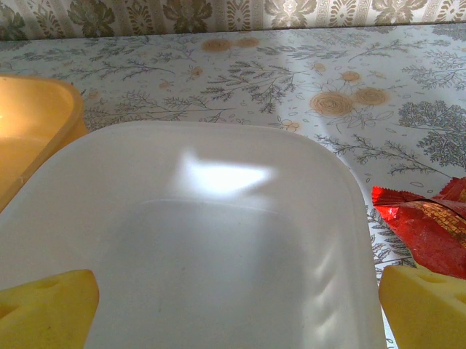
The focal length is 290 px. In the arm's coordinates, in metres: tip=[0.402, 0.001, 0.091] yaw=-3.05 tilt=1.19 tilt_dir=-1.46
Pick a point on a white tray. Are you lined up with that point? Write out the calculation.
White tray: at (220, 235)
Where the gripper would land, going straight down: (247, 337)
Gap right in the image ≈ -0.015 m
Gap up in the image ≈ 0.059 m
Image right, in the arm's axes = (cos(yaw), sin(yaw)) = (cos(-3.05), sin(-3.05)) = (-0.996, -0.091)
Image up, in the arm's axes = (-sin(yaw), cos(yaw)) = (0.091, -0.996)
Move = gap right × image right + gap up × image up = -0.015 × (-0.996, -0.091) + 0.059 × (0.091, -0.996) = (0.020, -0.057) m
New position = tip + move = (0.402, 0.001) + (0.020, -0.057) = (0.422, -0.056) m
Distance to move = √(0.020² + (-0.057)²) = 0.060 m
Lined up (within 0.02 m)? 0.060 ≥ 0.02, so no
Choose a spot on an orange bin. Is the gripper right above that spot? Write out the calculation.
Orange bin: at (41, 109)
Where the gripper would land, going straight down: (247, 337)
Gap right in the image ≈ -0.181 m
Gap up in the image ≈ 0.184 m
Image right, in the arm's axes = (cos(yaw), sin(yaw)) = (cos(-3.05), sin(-3.05)) = (-0.996, -0.091)
Image up, in the arm's axes = (-sin(yaw), cos(yaw)) = (0.091, -0.996)
Move = gap right × image right + gap up × image up = -0.181 × (-0.996, -0.091) + 0.184 × (0.091, -0.996) = (0.197, -0.167) m
New position = tip + move = (0.402, 0.001) + (0.197, -0.167) = (0.599, -0.166) m
Distance to move = √(0.197² + (-0.167)²) = 0.258 m
Lined up (within 0.02 m)? 0.258 ≥ 0.02, so no
